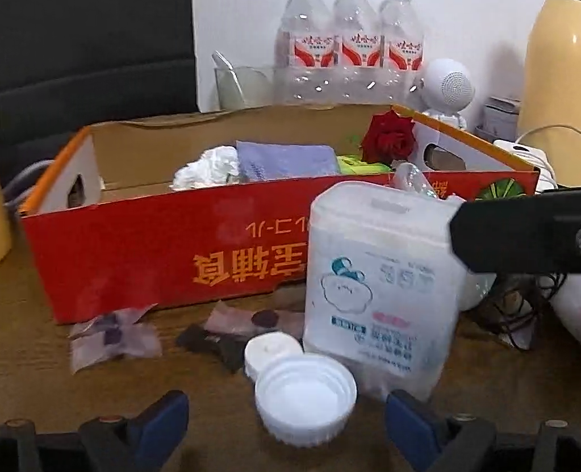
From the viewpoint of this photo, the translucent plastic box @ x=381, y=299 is 15.3 cm away.
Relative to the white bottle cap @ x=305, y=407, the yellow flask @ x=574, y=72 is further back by 24.8 cm.
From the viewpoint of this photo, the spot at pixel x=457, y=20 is 54.5 cm away.
